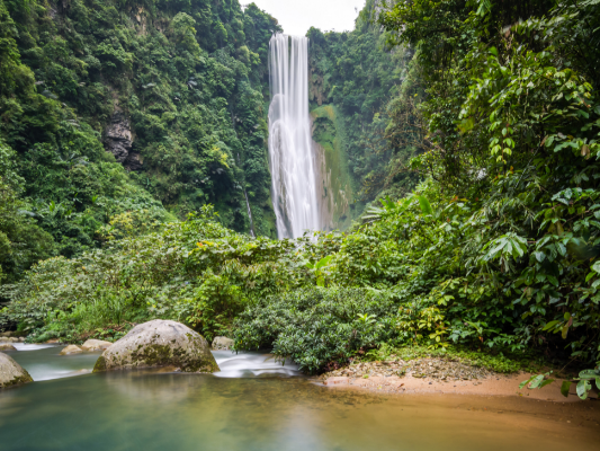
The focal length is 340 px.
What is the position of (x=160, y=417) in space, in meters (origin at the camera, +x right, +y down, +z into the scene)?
(-1.42, 1.95, 3.47)

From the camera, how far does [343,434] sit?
9.66 feet

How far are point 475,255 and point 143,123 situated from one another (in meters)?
26.6

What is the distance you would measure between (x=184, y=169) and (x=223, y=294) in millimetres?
21318

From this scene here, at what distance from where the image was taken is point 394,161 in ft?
75.7

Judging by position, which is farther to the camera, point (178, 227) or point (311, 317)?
point (178, 227)

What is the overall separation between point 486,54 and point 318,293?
433 centimetres

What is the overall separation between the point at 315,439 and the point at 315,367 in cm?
162

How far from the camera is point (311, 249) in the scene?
323 inches

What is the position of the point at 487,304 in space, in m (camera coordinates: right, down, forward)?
(2.40, 1.02, 4.42)

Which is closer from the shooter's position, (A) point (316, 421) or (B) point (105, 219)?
(A) point (316, 421)

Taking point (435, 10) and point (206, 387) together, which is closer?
point (206, 387)

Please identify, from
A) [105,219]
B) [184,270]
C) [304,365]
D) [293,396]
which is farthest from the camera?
[105,219]

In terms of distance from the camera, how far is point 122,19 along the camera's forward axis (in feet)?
86.4

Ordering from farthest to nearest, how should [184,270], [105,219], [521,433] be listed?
[105,219] > [184,270] > [521,433]

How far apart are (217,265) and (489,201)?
212 inches

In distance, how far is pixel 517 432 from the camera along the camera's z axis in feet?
9.24

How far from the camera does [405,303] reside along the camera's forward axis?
5105mm

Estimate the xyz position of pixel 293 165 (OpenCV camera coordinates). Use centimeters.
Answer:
(-74, -649, 3700)

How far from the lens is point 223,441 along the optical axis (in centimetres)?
293

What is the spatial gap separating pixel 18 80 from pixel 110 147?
681cm

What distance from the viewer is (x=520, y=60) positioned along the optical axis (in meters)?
3.71

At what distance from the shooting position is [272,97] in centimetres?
4128
